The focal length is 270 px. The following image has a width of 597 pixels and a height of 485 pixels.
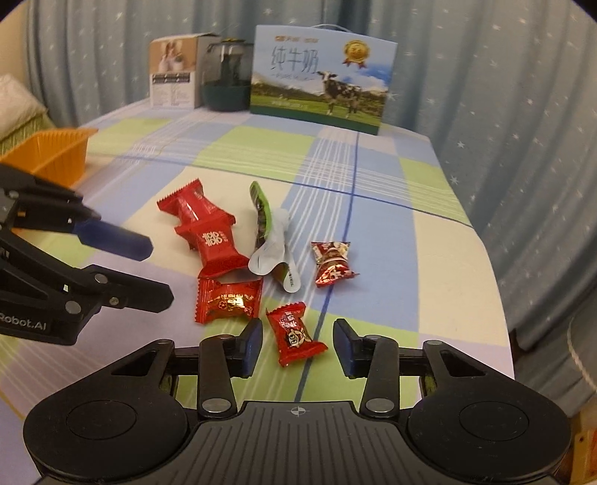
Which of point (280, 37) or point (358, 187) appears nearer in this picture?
point (358, 187)

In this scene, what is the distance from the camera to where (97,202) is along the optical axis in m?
0.273

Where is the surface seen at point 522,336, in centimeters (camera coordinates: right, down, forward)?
(108.7, 37.6, 98.4)

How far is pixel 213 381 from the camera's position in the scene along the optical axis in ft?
0.218

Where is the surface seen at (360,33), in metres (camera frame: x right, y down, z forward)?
(0.157, -0.564, 0.518)

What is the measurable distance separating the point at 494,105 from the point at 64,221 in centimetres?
85.8

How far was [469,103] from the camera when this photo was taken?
0.550 metres

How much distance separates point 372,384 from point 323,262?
0.163m

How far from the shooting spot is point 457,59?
1.568 ft

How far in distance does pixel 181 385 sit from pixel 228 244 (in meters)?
0.109

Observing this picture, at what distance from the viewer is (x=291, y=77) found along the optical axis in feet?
1.533

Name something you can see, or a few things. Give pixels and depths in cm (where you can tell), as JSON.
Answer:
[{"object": "square red candy", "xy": [228, 300], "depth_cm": 18.5}, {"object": "long red double pack", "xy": [203, 233], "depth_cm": 21.1}, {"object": "dark jar", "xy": [228, 75], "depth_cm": 48.3}, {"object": "small red candy", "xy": [295, 334], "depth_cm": 17.1}, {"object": "orange basket", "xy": [52, 153]}, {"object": "milk carton box", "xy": [321, 80], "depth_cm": 46.1}]

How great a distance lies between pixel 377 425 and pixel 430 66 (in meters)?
0.759

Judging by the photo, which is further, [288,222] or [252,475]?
[288,222]

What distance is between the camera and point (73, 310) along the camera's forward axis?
0.266 ft

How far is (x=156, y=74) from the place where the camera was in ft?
1.621

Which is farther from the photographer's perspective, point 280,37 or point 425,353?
point 280,37

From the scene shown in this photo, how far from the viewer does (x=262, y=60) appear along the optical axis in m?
0.453
